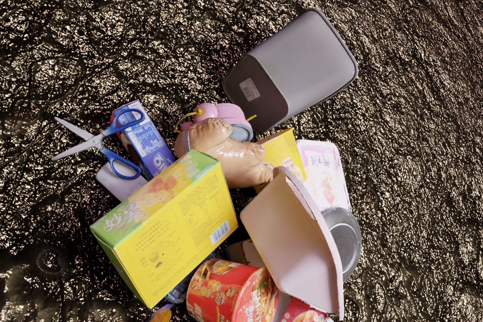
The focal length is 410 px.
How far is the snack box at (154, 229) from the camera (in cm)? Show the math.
Endpoints: (116, 269), (227, 184)
Actual size ≈ 22.2 cm
Apparent size = sqrt((227 - 116)^2 + (269 - 184)^2) = 140 px
Distance = focal length * actual size / apparent size = 410 * 22.2 / 140 = 65.0 cm
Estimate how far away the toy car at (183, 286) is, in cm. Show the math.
Endpoints: (167, 300), (216, 255)
Actual size ≈ 11.6 cm
Apparent size = sqrt((216 - 167)^2 + (300 - 255)^2) = 67 px
Distance = focal length * actual size / apparent size = 410 * 11.6 / 67 = 71.0 cm
